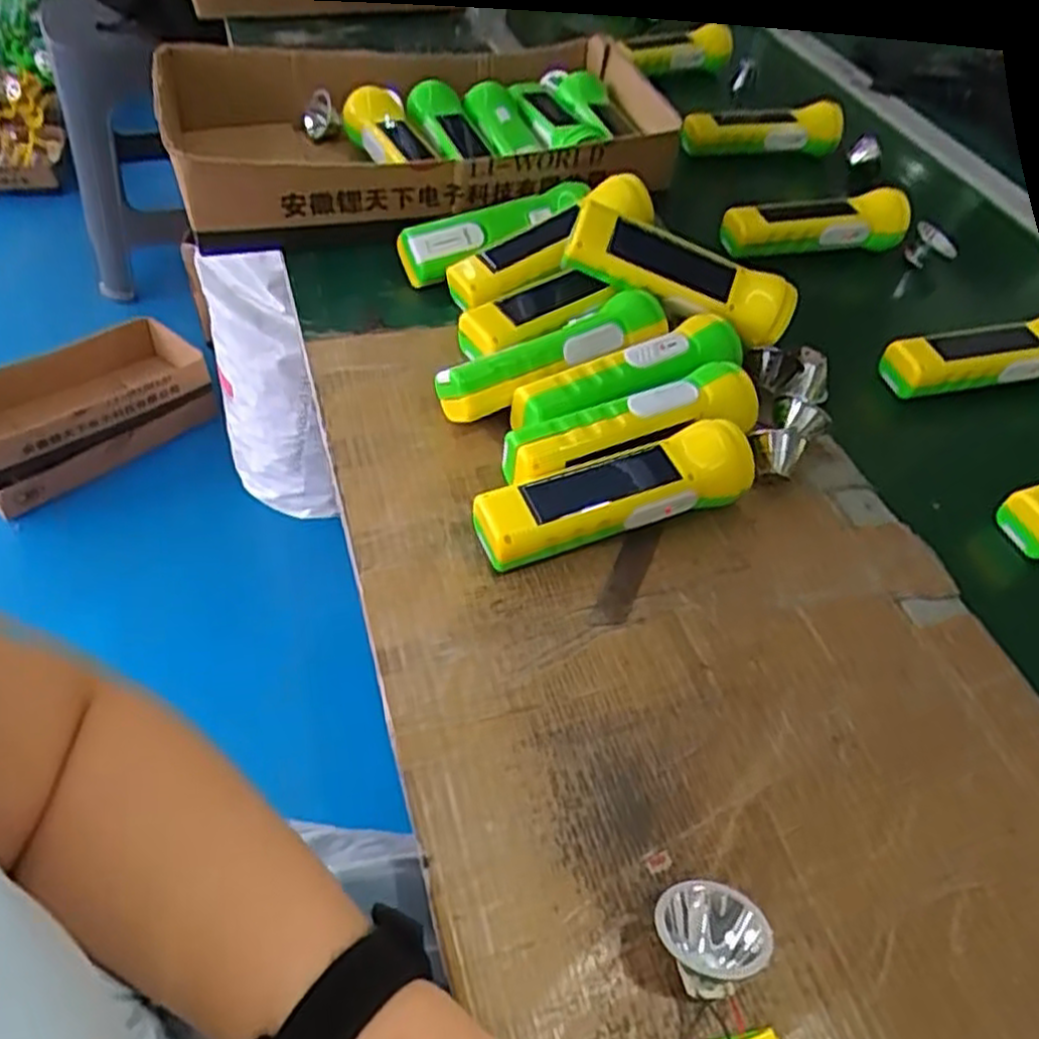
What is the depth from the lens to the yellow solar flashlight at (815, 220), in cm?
70.5
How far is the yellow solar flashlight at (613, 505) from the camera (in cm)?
45.5
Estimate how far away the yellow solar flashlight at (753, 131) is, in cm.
82.8
